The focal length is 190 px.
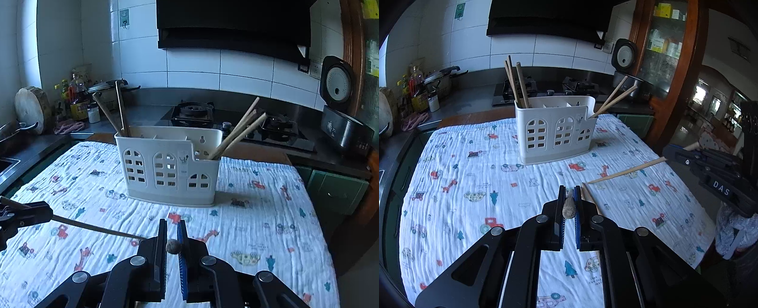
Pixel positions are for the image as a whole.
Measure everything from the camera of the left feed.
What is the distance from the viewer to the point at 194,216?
1.129 feet

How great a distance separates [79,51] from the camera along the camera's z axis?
3.487ft

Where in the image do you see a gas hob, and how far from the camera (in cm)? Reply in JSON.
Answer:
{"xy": [194, 112], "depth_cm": 90.8}

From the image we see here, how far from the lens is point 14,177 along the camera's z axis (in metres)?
0.49

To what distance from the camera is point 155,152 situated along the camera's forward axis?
0.32 metres

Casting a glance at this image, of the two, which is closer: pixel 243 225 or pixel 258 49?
pixel 243 225

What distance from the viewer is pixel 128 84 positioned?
1.19m

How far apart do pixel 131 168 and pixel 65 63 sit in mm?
1151

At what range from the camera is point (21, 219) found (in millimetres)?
109

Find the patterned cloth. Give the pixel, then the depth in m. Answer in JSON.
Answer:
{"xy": [260, 229], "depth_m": 0.316}

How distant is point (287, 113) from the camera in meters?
1.06

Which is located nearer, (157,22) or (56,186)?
(56,186)

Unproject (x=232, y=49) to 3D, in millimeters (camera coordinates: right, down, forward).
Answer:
(261, -604, 926)

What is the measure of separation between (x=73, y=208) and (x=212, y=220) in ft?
0.97

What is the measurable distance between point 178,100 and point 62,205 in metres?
0.97

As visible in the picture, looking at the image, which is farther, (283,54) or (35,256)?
(283,54)

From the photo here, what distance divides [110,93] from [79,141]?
15.00 inches

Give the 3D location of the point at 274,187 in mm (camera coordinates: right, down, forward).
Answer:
(221, 78, 438)

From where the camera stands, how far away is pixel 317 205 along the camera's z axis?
694mm
